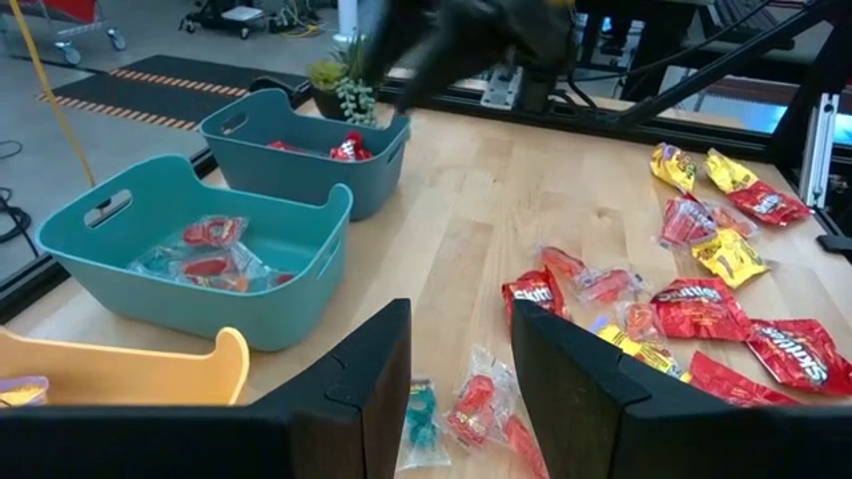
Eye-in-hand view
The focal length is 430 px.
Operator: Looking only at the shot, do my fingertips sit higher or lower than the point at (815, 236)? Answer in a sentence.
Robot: The fingertips are lower in the shot.
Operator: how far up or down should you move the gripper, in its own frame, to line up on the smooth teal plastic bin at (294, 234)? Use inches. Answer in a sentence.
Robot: The up/down move of the end effector in its own frame that lines it up with the smooth teal plastic bin at (294, 234) is 3.0 inches down.
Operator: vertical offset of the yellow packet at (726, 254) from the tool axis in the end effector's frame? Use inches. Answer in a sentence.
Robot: For the arm to point straight at the yellow packet at (726, 254), its up/down shift in the gripper's frame is 3.9 inches down.
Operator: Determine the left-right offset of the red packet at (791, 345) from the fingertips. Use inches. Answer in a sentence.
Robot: Centering the tool tip on the red packet at (791, 345) calls for a sideways translation of 11.0 inches right.
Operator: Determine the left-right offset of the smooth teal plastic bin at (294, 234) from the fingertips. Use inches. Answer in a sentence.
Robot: Centering the tool tip on the smooth teal plastic bin at (294, 234) calls for a sideways translation of 5.4 inches left.
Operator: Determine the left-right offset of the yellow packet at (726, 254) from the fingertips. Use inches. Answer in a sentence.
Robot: Centering the tool tip on the yellow packet at (726, 254) calls for a sideways translation of 11.0 inches right.
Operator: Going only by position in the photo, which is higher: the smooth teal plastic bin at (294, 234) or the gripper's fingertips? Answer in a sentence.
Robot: The smooth teal plastic bin at (294, 234) is higher in the photo.
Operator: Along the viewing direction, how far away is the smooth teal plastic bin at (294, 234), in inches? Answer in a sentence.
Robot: The z-distance from the camera to the smooth teal plastic bin at (294, 234) is 15.9 inches.
